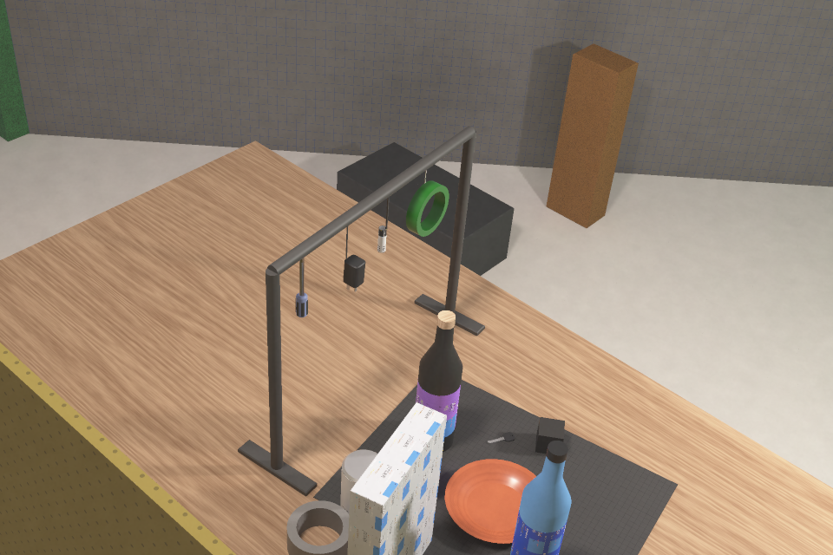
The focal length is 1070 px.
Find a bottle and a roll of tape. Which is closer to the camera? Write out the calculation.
Bottle: at (544, 507), depth: about 161.5 cm
Roll of tape: at (420, 204), depth: about 187.5 cm
Comparison: 161.5 < 187.5
Closer to the camera: bottle
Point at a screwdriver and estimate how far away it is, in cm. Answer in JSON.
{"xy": [301, 296], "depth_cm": 170.7}
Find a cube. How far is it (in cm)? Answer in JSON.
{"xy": [548, 433], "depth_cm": 194.3}
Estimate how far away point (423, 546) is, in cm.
176.3
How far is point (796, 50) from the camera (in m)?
4.092
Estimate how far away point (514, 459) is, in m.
1.951
